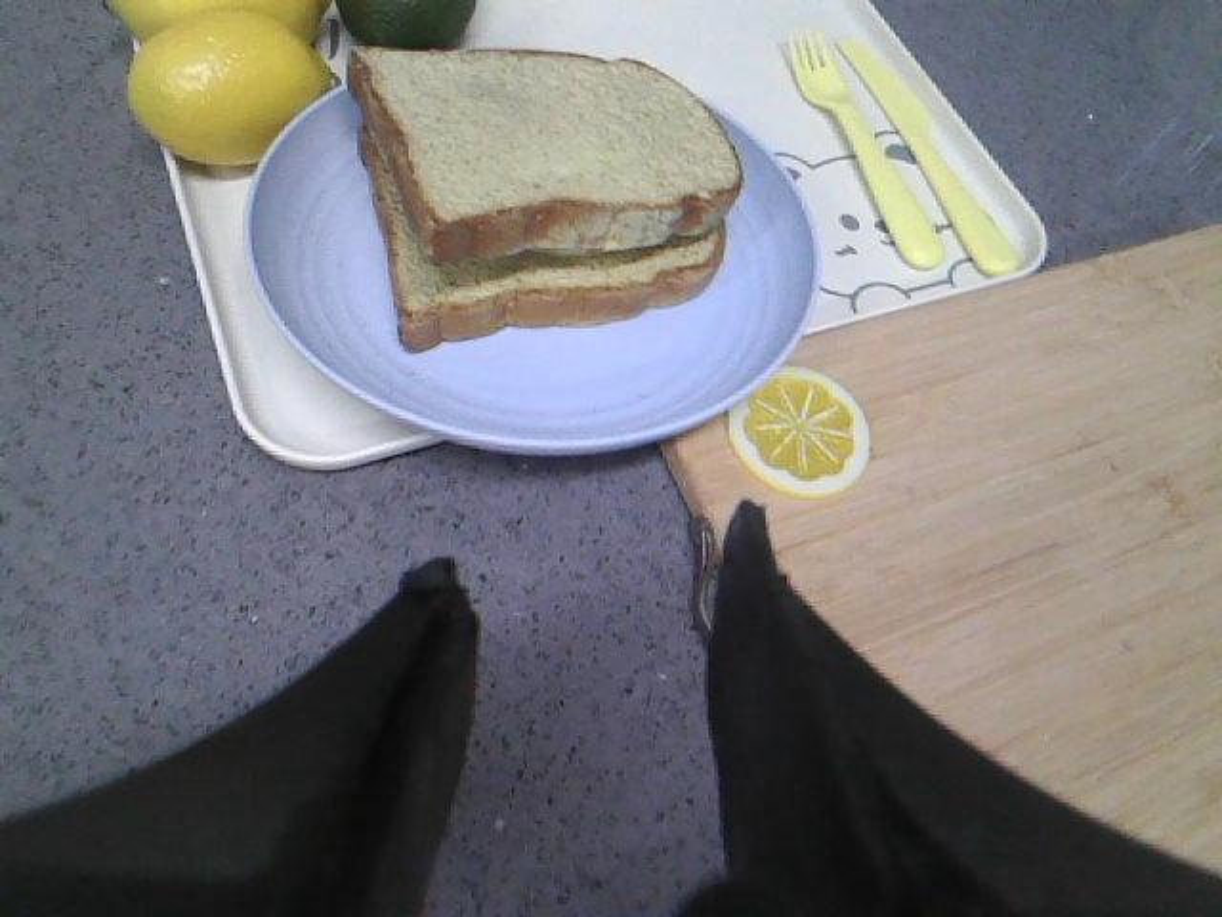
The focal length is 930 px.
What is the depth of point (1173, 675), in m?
0.34
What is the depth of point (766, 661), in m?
0.11
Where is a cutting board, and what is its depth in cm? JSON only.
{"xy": [1020, 558], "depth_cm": 35.3}
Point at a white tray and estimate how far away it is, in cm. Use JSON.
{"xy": [722, 52], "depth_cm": 50.6}
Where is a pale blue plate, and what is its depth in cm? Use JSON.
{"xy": [638, 381], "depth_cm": 36.5}
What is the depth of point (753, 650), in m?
0.11
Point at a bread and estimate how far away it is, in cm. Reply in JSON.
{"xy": [520, 151], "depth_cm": 34.4}
